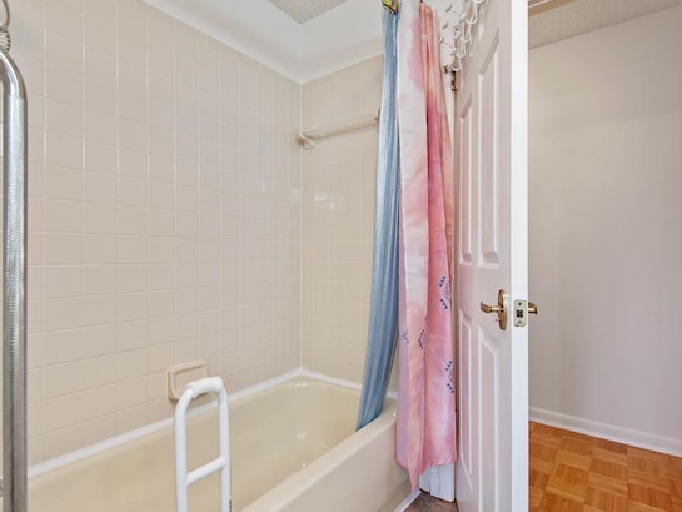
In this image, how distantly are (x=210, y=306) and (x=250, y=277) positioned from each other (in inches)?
10.1

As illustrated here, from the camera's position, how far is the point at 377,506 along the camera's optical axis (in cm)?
133

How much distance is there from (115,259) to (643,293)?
2.61 m

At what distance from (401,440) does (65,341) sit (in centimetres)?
123

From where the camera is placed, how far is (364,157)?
181cm

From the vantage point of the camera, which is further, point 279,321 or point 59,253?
point 279,321

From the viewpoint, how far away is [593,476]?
1.71 m

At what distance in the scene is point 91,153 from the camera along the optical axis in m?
1.21

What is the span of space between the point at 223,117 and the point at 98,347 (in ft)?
3.57

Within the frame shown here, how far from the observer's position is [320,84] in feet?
6.45

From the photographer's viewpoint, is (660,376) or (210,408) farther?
(660,376)

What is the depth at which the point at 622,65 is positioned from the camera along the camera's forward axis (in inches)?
78.1

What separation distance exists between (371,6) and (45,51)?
1.43 m

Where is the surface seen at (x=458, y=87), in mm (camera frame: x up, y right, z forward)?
(717, 498, 1469)

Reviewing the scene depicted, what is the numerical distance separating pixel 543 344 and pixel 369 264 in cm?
133

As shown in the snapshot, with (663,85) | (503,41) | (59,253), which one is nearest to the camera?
(503,41)

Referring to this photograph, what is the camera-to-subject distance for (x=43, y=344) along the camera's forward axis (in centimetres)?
111

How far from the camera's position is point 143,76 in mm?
1340

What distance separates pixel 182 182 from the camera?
146 cm

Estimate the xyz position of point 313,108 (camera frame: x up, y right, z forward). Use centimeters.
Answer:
(85, -16, 200)

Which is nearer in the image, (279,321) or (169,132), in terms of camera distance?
(169,132)

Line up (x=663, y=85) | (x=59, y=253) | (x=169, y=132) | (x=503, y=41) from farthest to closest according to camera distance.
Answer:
(x=663, y=85) → (x=169, y=132) → (x=59, y=253) → (x=503, y=41)

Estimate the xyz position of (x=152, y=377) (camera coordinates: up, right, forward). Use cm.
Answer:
(-48, -74, 137)
